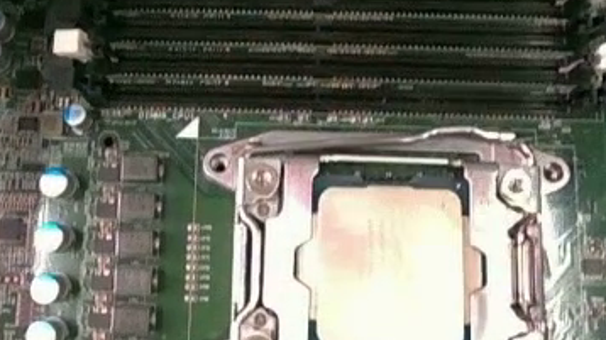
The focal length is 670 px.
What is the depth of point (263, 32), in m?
0.194
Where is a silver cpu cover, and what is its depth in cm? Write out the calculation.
Pixel: (369, 239)
Endpoints: (234, 261), (543, 277)
Size in the image = √((543 − 234)² + (277 − 261)²) = 309 px
Actual size ≈ 8.3 cm
Depth = focal length × actual size ÷ size in the image = 670 × 8.3 ÷ 309 = 18.0 cm
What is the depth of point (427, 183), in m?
0.186
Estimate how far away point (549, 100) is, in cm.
18.9
